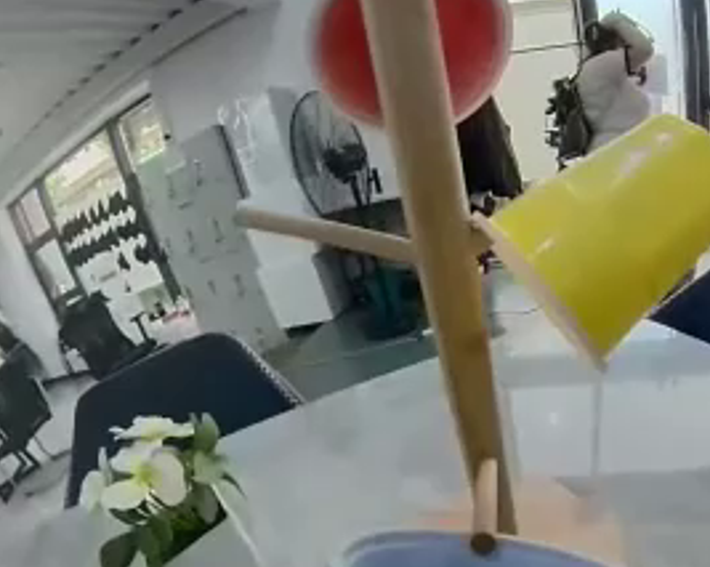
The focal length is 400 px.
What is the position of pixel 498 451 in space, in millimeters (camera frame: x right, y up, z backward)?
(60, -71, -155)

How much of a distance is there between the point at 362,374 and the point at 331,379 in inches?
7.78

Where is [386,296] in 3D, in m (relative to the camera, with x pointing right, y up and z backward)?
(0.203, -0.083, -2.683)

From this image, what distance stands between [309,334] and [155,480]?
2979mm

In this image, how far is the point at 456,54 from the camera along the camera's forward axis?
0.479ft

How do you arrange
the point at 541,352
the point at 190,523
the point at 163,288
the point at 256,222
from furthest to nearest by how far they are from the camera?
the point at 163,288
the point at 541,352
the point at 190,523
the point at 256,222

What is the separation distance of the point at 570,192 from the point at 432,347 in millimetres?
2164

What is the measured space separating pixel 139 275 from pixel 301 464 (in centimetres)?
502.6

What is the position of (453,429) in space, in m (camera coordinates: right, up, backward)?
(0.092, -0.141, -0.366)

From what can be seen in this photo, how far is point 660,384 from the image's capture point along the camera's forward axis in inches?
12.42

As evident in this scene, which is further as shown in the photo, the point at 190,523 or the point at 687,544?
the point at 190,523

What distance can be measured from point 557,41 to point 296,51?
183.1 centimetres

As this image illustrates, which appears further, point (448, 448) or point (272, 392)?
point (272, 392)

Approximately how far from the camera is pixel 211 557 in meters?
0.254

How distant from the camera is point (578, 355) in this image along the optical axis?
41.5 cm

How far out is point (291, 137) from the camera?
304.0cm

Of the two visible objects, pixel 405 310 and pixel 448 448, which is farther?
pixel 405 310

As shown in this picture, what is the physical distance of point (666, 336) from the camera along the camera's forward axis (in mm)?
393

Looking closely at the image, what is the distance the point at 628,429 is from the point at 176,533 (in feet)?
1.222

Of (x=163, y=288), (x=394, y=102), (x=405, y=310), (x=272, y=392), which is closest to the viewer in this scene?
(x=394, y=102)

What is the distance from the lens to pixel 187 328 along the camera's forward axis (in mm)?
4264

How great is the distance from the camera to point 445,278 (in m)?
0.136

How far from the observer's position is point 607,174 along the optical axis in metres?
0.108
